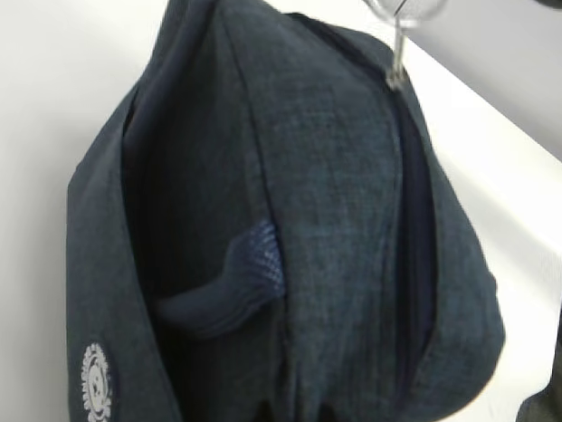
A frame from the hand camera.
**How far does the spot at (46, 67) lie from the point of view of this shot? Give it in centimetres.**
30.9 cm, roughly.

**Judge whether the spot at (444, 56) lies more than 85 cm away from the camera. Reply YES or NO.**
NO

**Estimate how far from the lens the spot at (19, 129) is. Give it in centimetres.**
It's roughly 27.9 cm from the lens.

